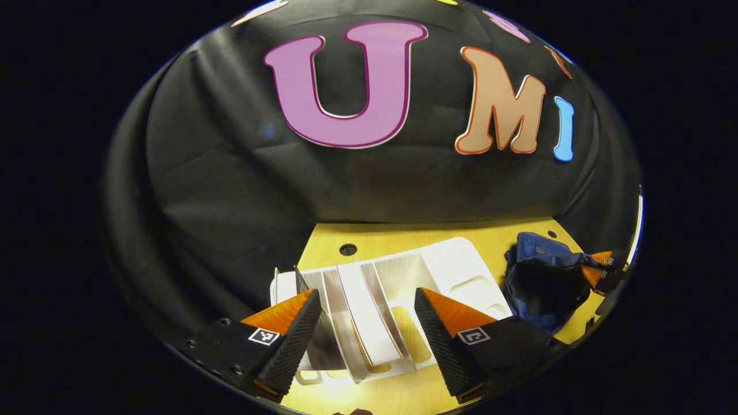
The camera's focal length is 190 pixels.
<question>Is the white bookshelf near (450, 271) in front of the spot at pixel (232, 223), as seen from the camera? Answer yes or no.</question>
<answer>Yes</answer>
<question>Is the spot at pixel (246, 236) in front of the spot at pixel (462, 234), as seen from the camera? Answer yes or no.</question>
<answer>Yes</answer>
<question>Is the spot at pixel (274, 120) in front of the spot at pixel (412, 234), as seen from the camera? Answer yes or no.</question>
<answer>Yes</answer>
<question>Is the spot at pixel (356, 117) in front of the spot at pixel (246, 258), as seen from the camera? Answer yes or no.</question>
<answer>Yes</answer>
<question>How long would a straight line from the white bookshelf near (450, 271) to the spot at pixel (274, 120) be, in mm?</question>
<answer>466 mm</answer>
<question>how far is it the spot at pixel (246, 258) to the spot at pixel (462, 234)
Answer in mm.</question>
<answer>690 mm</answer>
